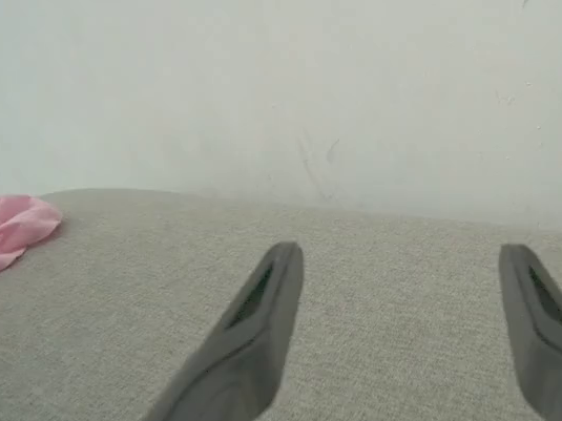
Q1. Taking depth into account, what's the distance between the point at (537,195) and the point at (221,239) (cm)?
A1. around 25.9 cm

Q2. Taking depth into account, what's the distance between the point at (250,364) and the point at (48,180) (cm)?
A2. around 89.0 cm

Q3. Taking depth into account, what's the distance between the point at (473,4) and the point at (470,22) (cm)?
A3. around 1.3 cm

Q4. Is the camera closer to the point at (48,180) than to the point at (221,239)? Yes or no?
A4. no

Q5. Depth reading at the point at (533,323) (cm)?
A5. around 7.8 cm

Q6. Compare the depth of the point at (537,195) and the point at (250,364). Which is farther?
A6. the point at (537,195)

